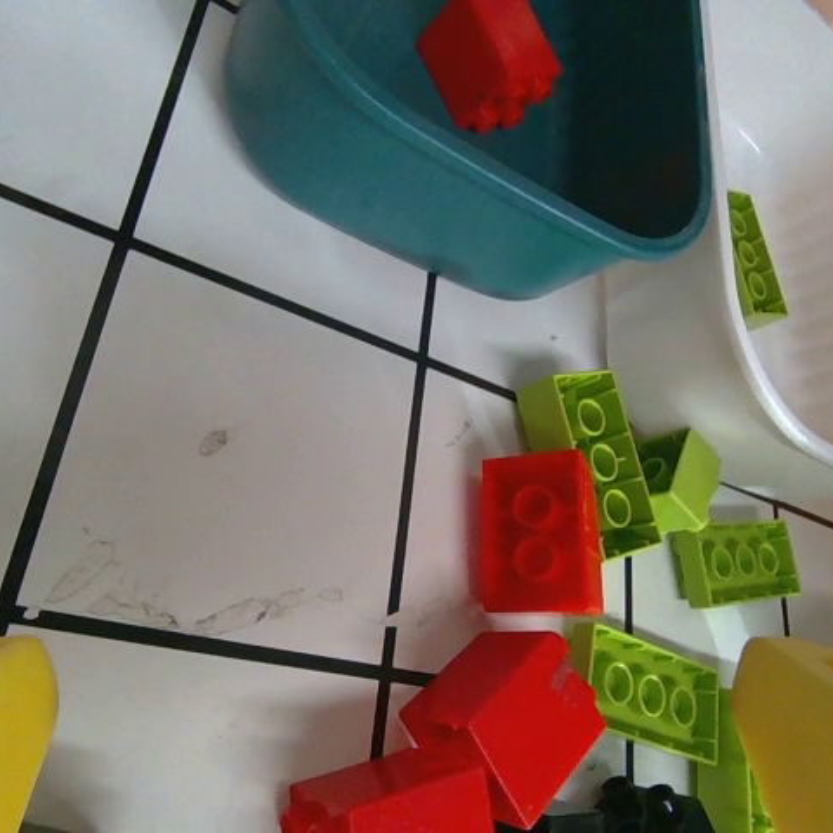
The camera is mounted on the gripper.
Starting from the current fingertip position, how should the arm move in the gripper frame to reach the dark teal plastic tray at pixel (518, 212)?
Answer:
From the current fingertip position, the dark teal plastic tray is reached by moving 35 millimetres to the right, 40 millimetres up and 125 millimetres forward.
